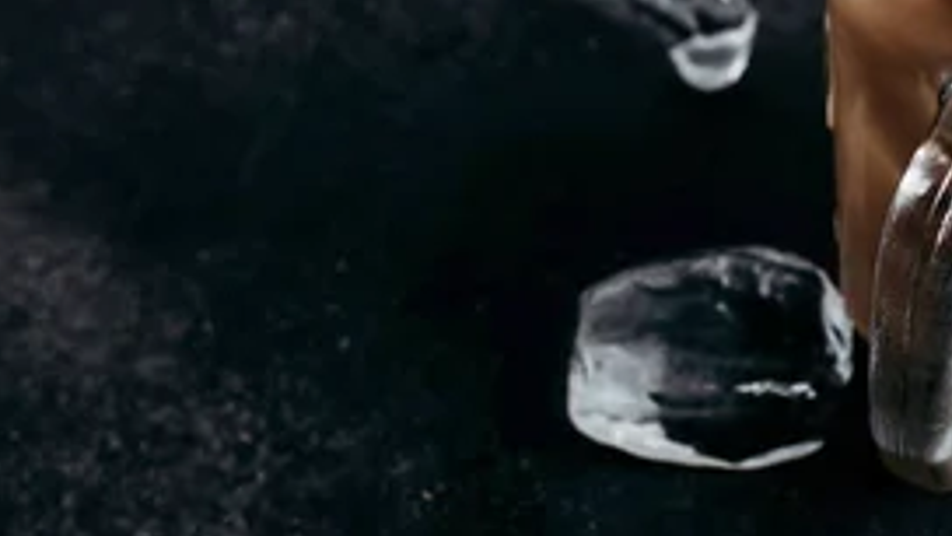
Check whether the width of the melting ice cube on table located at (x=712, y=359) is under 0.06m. yes
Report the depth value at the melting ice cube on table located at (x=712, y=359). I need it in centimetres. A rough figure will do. about 77cm
